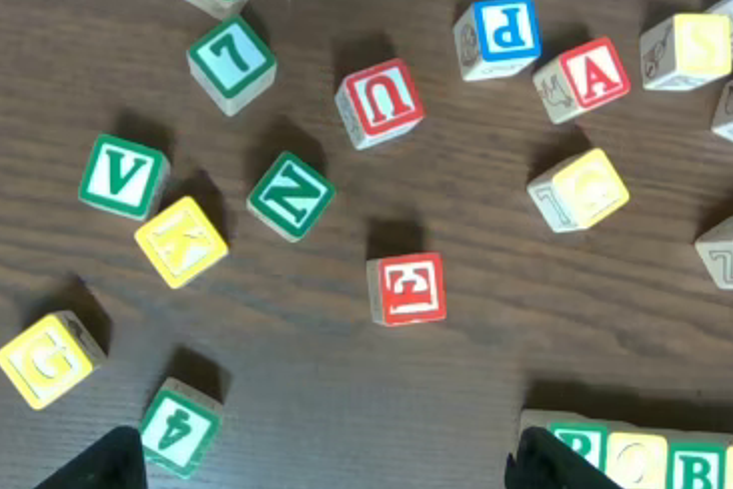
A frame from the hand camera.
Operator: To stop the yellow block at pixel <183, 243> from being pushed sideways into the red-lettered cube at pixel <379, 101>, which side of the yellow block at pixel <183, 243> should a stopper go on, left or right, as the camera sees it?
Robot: right
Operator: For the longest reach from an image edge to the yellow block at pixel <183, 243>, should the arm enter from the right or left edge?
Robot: right
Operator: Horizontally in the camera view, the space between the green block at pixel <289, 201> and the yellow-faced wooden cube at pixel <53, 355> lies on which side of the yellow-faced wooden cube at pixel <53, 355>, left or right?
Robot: right
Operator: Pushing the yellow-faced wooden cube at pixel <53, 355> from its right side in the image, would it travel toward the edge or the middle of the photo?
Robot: the edge
